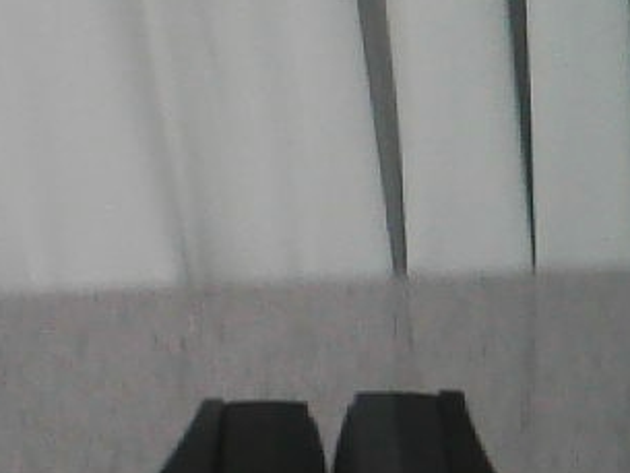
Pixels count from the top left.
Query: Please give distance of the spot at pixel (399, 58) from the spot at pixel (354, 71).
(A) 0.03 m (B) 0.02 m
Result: A
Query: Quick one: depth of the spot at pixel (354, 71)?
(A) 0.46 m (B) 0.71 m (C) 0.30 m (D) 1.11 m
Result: B
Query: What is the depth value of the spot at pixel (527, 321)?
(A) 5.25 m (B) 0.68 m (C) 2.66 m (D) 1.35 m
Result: B
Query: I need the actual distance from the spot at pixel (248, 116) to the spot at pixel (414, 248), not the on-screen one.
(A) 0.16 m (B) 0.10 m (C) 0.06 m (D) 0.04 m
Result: A
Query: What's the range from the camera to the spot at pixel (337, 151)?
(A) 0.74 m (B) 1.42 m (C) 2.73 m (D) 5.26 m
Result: A
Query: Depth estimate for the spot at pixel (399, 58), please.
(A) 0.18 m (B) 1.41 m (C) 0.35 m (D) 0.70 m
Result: D
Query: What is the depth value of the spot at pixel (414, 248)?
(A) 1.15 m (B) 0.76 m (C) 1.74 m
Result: B
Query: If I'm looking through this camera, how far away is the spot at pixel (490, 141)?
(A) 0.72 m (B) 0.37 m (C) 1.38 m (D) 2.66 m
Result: A
